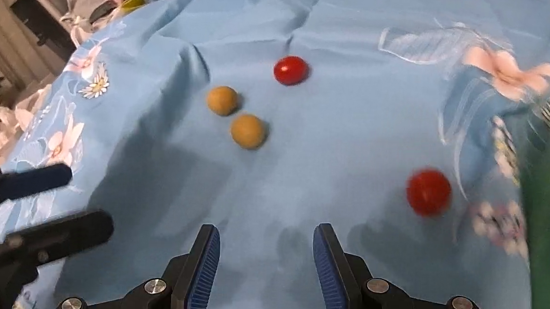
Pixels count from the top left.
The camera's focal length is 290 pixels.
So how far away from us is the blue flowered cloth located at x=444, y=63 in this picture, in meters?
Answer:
0.21 meters
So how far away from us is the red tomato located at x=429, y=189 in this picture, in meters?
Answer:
0.15 meters
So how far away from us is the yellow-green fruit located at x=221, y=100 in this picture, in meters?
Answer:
0.24 meters
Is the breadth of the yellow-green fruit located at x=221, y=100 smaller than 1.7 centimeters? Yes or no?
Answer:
No
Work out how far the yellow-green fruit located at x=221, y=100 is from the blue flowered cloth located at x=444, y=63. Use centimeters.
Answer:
20 centimeters
